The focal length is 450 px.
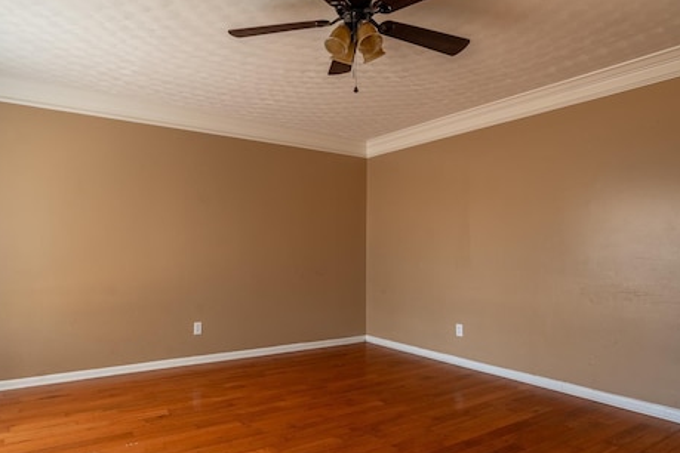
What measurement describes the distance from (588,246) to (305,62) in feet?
8.03

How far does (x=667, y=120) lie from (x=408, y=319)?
2.82 meters

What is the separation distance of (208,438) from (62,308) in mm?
1930

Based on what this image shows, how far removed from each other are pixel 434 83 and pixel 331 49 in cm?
150

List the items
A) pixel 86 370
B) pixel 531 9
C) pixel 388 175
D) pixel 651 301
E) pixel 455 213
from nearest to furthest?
pixel 531 9 < pixel 651 301 < pixel 86 370 < pixel 455 213 < pixel 388 175

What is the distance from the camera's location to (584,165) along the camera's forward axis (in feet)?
11.4

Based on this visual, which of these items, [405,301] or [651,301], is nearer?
[651,301]

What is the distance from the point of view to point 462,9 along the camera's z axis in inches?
98.7

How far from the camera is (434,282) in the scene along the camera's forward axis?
15.1ft

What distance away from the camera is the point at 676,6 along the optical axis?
2.49 m

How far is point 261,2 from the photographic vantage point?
2410mm

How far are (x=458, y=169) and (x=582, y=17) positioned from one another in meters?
1.92

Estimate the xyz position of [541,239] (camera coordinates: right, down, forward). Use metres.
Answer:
(1.63, 0.11, 3.73)

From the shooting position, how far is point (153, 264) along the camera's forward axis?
401 centimetres

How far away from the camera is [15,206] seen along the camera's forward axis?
3472 mm

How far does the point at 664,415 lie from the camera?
296 cm

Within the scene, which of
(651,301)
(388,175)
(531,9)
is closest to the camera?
(531,9)

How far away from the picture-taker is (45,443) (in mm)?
2426

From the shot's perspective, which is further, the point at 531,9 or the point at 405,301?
the point at 405,301

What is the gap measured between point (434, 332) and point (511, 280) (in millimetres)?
1018

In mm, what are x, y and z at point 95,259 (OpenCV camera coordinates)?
(-2062, 287, 3760)

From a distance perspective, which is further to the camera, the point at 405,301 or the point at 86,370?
the point at 405,301

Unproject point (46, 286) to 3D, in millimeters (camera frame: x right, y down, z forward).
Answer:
(-2355, 486, 3555)
